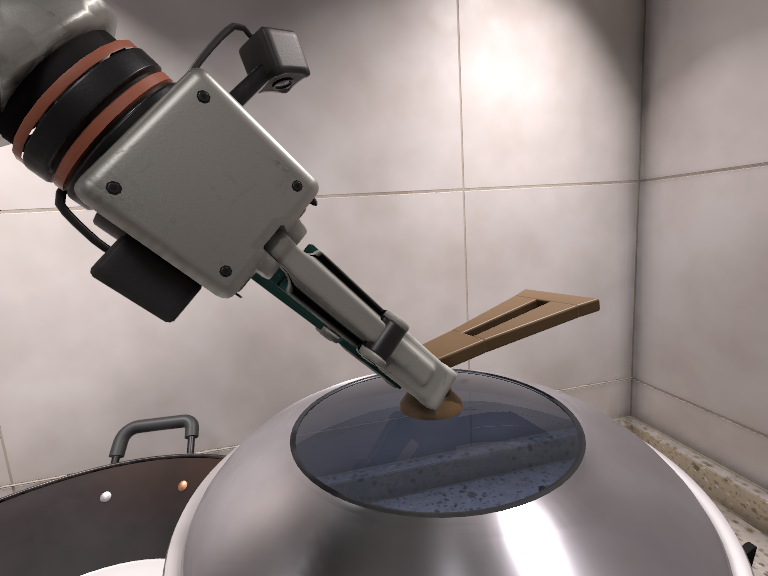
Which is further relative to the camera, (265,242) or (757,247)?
(757,247)

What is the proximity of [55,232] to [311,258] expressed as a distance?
41.2 centimetres

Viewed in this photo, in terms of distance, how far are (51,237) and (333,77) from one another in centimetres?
35.4

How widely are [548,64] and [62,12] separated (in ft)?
1.80

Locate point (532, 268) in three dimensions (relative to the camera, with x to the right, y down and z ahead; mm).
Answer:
(208, -27, 565)

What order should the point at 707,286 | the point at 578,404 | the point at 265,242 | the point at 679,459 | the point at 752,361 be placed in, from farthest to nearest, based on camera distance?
1. the point at 679,459
2. the point at 707,286
3. the point at 752,361
4. the point at 578,404
5. the point at 265,242

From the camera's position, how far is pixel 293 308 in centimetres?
23.7

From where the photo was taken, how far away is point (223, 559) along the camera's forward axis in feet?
0.62

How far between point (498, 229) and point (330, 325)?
1.347 feet

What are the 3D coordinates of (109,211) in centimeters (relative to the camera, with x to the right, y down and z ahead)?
(-8.6, -2.4, 12.7)

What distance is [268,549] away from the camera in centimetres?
18.1

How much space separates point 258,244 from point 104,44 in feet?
0.29

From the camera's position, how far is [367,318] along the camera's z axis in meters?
0.19

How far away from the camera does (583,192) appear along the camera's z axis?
56.7 centimetres

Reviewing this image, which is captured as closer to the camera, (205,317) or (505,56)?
(205,317)

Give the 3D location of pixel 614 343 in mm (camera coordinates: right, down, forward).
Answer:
(352, 85, 615)

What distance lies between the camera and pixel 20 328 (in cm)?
43.3

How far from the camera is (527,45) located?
51.8 centimetres

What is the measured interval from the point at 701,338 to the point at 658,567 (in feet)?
1.51

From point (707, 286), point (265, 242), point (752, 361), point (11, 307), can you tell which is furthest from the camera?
point (707, 286)

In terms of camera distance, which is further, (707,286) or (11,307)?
(707,286)

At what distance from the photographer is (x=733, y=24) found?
44.6 centimetres

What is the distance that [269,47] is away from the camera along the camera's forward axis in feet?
0.64
